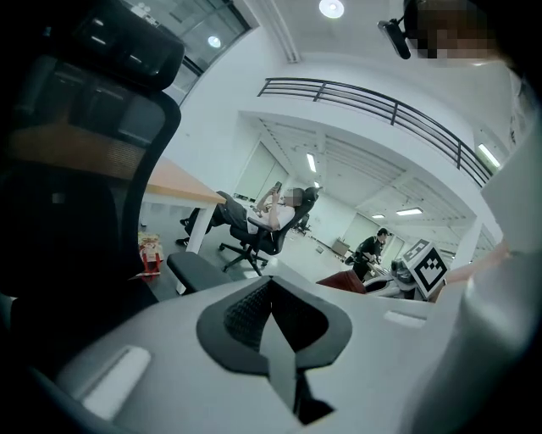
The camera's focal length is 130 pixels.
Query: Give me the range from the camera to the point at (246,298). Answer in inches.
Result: 2.9 inches
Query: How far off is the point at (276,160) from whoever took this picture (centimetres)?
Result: 466.9 centimetres
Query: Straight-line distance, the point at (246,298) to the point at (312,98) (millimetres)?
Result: 3177 millimetres
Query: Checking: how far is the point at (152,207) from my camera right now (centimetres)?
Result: 140.6 centimetres
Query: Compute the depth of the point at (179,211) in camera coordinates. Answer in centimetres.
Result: 173.4 centimetres
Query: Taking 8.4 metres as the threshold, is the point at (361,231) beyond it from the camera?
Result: No
